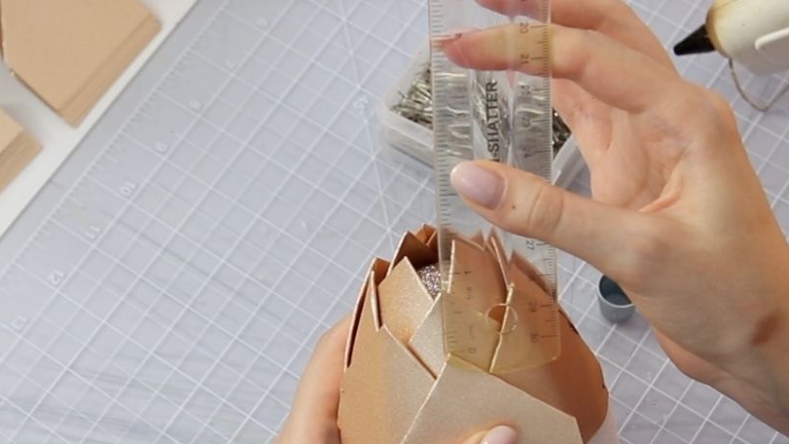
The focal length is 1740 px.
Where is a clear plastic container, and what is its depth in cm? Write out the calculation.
Position in the image: (422, 135)
Edge pixels: (379, 103), (581, 170)
Size in pixels = √((581 − 379)² + (170 − 103)²) = 213 px
Actual size ≈ 8.0 cm
Distance from the camera = focal length × actual size ÷ size in pixels = 1740 × 8.0 ÷ 213 = 65.4 cm
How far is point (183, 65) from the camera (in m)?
0.680
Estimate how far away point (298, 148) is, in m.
0.671
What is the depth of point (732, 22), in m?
0.603
